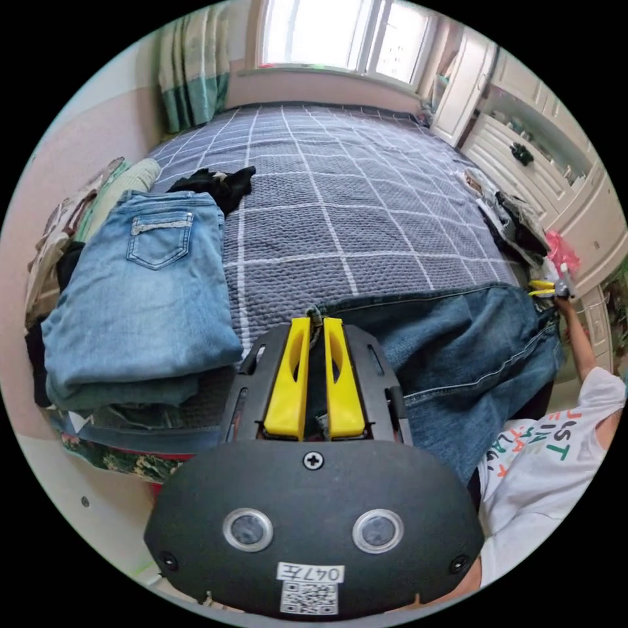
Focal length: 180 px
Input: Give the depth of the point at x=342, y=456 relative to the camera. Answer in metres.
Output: About 0.048 m.
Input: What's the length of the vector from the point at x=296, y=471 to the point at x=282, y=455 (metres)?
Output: About 0.007 m.
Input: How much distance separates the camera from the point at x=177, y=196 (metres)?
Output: About 0.323 m.
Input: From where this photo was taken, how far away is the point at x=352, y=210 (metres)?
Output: About 0.461 m.
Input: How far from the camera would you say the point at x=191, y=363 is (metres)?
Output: About 0.195 m.
